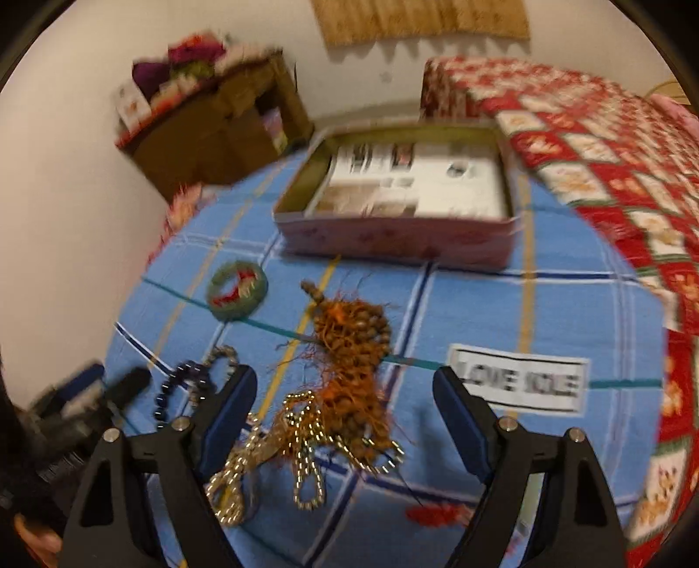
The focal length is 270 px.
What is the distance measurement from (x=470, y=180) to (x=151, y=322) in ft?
1.271

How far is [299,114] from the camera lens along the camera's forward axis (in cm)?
158.4

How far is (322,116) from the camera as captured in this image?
1803 mm

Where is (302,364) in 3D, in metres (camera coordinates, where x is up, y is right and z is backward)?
(-0.048, -0.028, -0.188)

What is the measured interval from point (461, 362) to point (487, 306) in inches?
1.77

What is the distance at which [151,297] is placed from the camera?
28.6 centimetres

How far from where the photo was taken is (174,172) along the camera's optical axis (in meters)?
1.013

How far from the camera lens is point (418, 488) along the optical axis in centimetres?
12.0

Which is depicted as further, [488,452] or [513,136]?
[513,136]

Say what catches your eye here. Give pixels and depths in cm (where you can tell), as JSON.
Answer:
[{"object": "gold chain", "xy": [302, 441]}, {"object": "open pink tin box", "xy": [402, 236], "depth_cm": 18.5}, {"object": "red cord pendant", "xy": [432, 514]}, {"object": "red quilt", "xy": [612, 130]}]

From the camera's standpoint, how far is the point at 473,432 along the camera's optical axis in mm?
68

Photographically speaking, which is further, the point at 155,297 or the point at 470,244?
the point at 155,297

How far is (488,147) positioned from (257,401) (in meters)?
0.327

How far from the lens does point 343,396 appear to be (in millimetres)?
142

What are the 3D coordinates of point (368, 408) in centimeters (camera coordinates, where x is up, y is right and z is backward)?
(-6.0, 1.5, -13.8)

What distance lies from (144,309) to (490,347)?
1.224 feet

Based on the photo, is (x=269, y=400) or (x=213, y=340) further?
(x=213, y=340)

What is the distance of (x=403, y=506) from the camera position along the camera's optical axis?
11.6 cm
